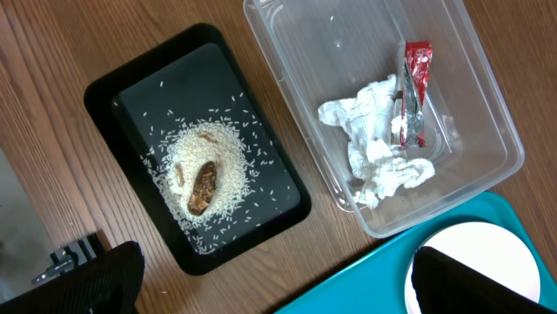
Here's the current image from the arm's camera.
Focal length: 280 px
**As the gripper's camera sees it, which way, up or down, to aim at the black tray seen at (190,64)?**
up

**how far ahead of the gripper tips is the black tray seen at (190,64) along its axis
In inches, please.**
12.3 in

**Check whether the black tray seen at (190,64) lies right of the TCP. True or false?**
false

